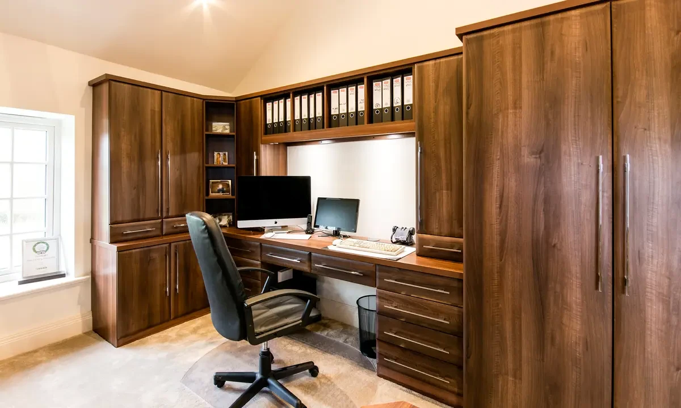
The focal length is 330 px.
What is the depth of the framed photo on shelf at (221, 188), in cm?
331.1
